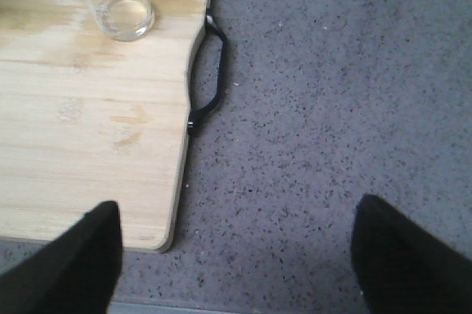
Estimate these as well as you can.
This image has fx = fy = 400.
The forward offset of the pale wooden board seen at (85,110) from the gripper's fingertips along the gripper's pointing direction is 17.0 cm.
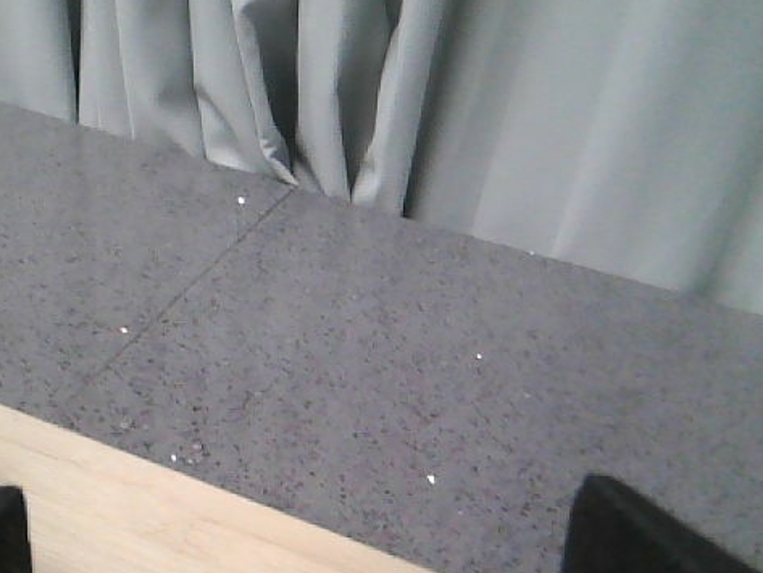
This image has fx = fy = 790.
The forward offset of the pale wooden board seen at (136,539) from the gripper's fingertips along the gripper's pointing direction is 15.2 cm.
